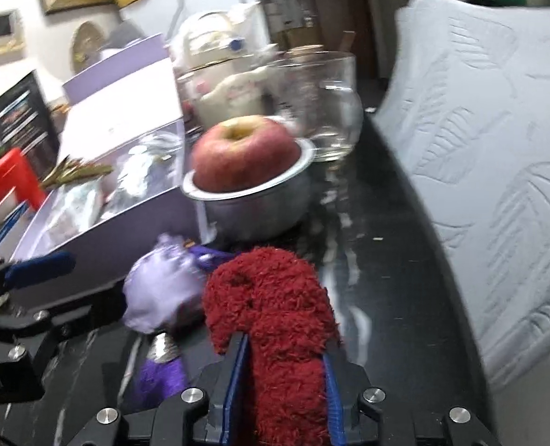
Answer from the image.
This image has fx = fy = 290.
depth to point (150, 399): 134 millimetres
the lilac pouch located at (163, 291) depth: 166 millimetres
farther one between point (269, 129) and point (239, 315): point (269, 129)
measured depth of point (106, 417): 55 millimetres
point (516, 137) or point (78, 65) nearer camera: point (516, 137)
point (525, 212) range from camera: 181 millimetres
